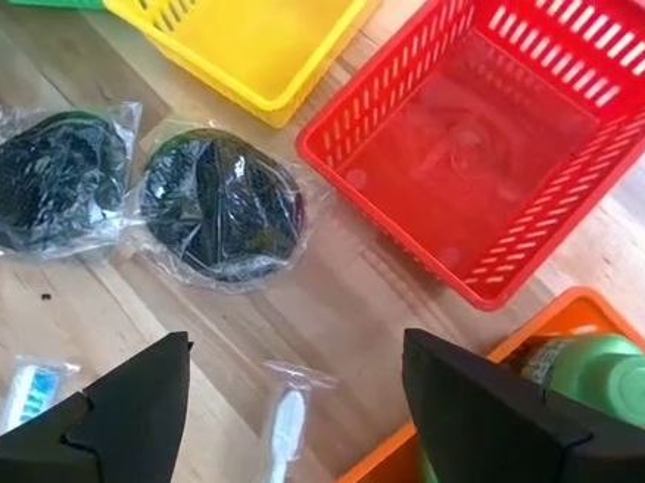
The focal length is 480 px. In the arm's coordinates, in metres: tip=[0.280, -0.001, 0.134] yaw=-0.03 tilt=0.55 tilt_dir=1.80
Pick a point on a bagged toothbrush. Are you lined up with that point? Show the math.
Bagged toothbrush: at (299, 380)
Going straight down, the gripper lands at: (321, 348)
Offset right in the picture ≈ -0.012 m
Offset up in the picture ≈ -0.016 m
Picture right, in the arm's axes = (cos(yaw), sin(yaw)) = (cos(-0.03), sin(-0.03)) = (1.000, -0.030)
Picture up, in the arm's axes = (-sin(yaw), cos(yaw)) = (0.030, 1.000)
Move = offset right · picture right + offset up · picture up = -0.012 · (1.000, -0.030) + (-0.016) · (0.030, 1.000) = (-0.012, -0.016) m
Goal = tip + move = (0.280, -0.001) + (-0.012, -0.016) = (0.268, -0.017) m
Distance to move = √((-0.012)² + (-0.016)²) = 0.02000 m
Lined up (within 0.02 m)? 0.02000 ≥ 0.02, so no
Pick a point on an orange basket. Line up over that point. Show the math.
Orange basket: at (382, 480)
Going straight down, the gripper lands at: (321, 348)
Offset right in the picture ≈ 0.029 m
Offset up in the picture ≈ -0.064 m
Picture right, in the arm's axes = (cos(yaw), sin(yaw)) = (cos(-0.03), sin(-0.03)) = (1.000, -0.030)
Picture up, in the arm's axes = (-sin(yaw), cos(yaw)) = (0.030, 1.000)
Move = offset right · picture right + offset up · picture up = 0.029 · (1.000, -0.030) + (-0.064) · (0.030, 1.000) = (0.027, -0.065) m
Goal = tip + move = (0.280, -0.001) + (0.027, -0.065) = (0.307, -0.066) m
Distance to move = √(0.027² + (-0.065)²) = 0.070 m
Lined up already (within 0.02 m)? 0.070 ≥ 0.02, so no
